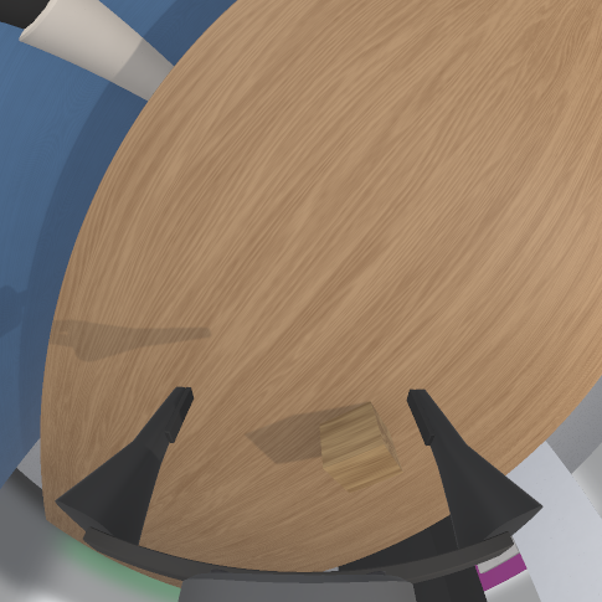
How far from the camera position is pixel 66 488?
346 mm

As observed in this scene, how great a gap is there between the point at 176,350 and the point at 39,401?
3.027 ft

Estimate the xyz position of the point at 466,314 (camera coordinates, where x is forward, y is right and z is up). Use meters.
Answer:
(0.209, 0.137, -0.012)

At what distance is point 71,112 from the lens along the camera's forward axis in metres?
0.24

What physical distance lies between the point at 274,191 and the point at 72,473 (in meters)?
0.55

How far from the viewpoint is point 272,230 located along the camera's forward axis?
185 mm

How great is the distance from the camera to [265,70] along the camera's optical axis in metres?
0.14

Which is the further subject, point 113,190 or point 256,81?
point 113,190

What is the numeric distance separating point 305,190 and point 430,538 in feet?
5.50

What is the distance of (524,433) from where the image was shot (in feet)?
0.91

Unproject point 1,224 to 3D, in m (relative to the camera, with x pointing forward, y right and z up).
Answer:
(0.233, -0.426, 0.104)

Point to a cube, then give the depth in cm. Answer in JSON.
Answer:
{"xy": [358, 448], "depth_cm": 19.9}

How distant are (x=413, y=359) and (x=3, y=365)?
30.23 inches

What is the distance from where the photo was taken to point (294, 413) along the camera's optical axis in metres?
0.24

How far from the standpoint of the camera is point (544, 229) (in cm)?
18.2

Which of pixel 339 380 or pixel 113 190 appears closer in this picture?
pixel 113 190

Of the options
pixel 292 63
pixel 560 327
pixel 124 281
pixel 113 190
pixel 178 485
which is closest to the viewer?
pixel 292 63

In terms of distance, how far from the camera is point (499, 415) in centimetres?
25.7
